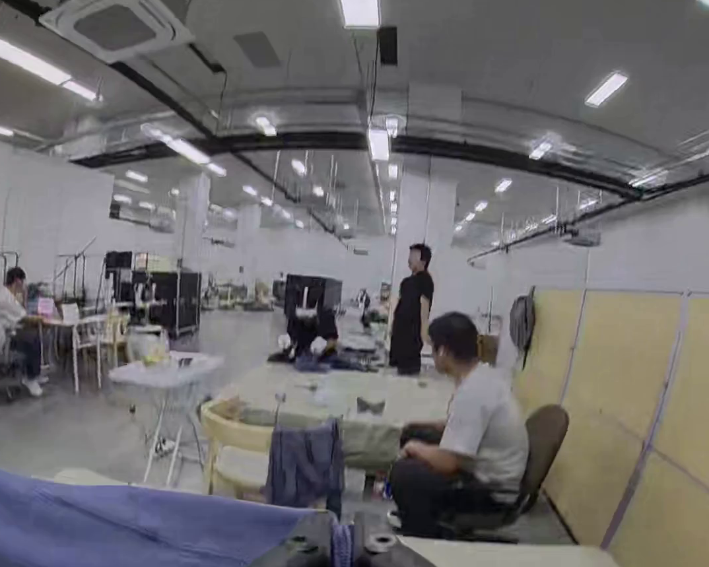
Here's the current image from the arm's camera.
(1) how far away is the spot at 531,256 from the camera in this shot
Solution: 3.38 m.
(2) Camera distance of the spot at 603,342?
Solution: 1.81 m.
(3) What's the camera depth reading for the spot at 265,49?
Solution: 5.79 m.
